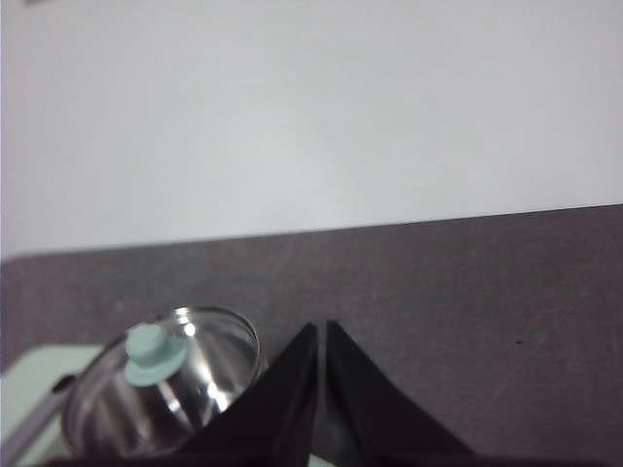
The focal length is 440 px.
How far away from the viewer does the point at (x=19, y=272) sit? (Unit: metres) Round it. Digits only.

0.90

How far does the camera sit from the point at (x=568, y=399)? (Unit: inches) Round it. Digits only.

17

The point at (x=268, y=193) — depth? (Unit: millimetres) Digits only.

795

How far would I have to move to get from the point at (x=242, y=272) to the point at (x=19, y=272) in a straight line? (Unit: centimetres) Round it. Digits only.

51

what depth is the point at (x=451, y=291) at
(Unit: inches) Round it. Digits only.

23

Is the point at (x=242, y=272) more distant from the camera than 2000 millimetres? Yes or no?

no

